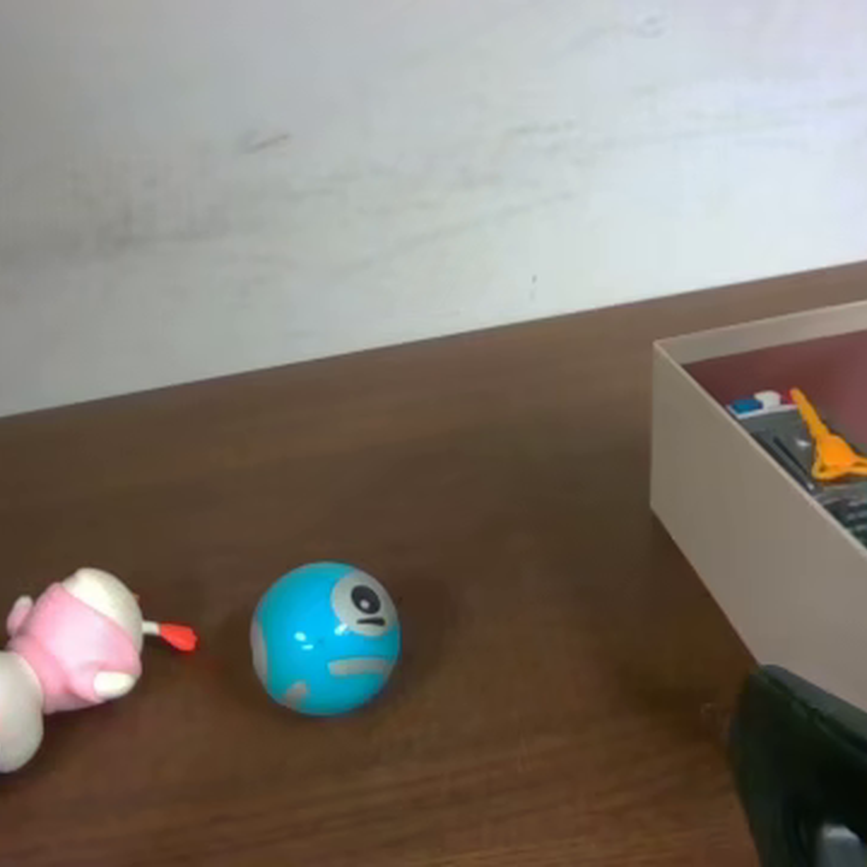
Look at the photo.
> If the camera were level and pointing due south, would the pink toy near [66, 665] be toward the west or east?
East.
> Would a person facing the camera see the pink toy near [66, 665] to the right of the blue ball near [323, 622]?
Yes.
